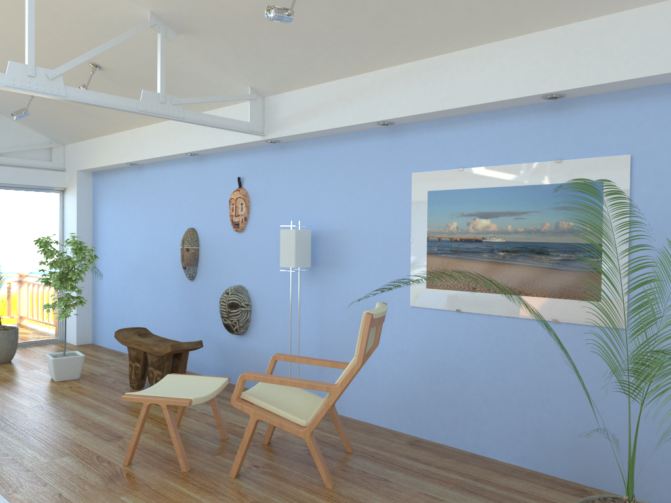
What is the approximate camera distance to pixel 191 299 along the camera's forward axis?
594 cm

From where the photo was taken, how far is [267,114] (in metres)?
4.82

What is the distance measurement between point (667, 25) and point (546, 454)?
2.41 meters

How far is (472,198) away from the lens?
12.3 ft

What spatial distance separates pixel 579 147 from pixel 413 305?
1496mm

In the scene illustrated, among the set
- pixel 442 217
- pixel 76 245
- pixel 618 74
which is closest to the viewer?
pixel 618 74

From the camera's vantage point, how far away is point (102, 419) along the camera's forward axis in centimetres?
437

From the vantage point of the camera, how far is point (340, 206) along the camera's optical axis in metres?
4.54

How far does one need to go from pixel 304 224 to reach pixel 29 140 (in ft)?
14.6

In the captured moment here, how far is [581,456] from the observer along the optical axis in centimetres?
330

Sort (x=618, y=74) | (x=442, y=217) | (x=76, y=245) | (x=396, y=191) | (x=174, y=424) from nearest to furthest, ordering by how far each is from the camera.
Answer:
(x=618, y=74) → (x=174, y=424) → (x=442, y=217) → (x=396, y=191) → (x=76, y=245)

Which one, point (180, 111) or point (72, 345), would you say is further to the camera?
point (72, 345)

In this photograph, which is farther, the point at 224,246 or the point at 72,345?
the point at 72,345

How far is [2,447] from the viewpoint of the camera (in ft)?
12.4

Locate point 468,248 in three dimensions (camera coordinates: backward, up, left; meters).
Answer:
(-3.77, 0.02, -0.86)

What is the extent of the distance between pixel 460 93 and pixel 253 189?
7.49ft

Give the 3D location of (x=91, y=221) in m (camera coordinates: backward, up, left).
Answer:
(-7.43, 0.39, 3.12)

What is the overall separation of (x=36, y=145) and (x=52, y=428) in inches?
175

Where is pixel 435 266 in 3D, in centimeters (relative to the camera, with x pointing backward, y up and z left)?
(-394, -10, -68)

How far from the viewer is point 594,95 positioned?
128 inches

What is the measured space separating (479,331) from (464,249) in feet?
1.76

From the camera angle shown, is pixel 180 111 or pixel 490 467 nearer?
pixel 490 467

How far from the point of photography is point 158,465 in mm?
3504
